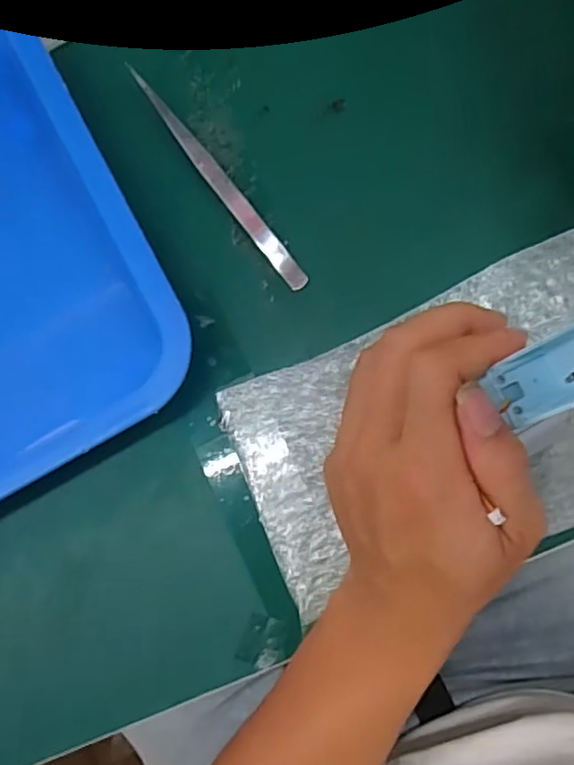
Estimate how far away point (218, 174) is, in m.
0.32
